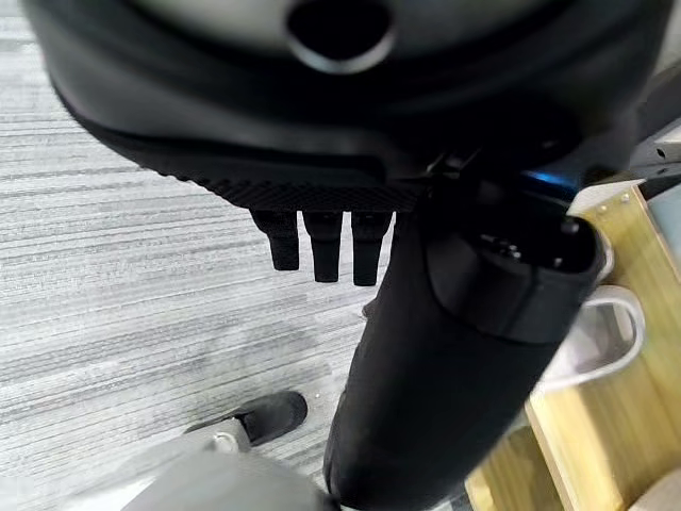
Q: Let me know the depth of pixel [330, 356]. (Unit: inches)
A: 23
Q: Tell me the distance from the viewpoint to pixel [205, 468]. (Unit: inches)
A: 10
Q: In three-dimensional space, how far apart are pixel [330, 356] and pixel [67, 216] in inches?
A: 19
